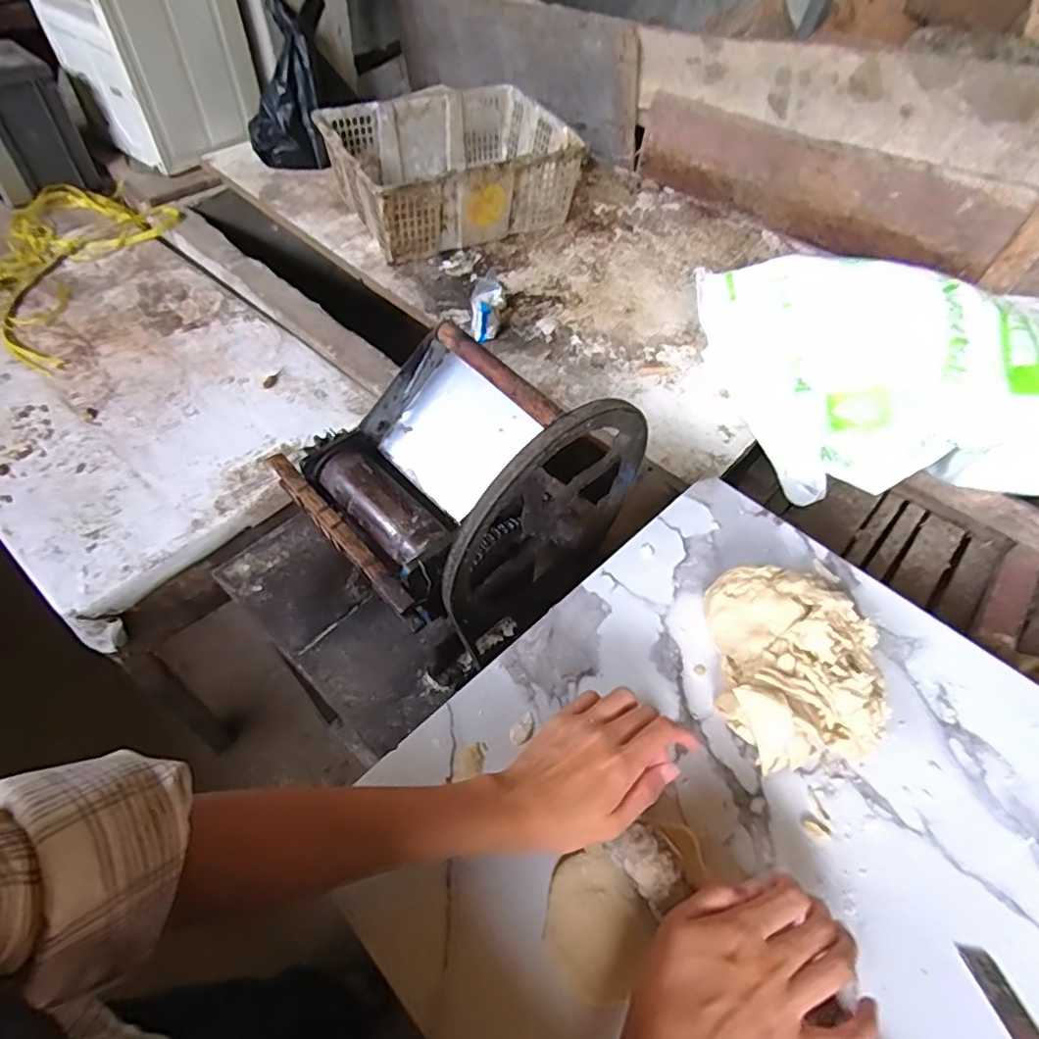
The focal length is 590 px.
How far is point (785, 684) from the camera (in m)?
0.431
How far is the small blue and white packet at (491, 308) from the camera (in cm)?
106.8
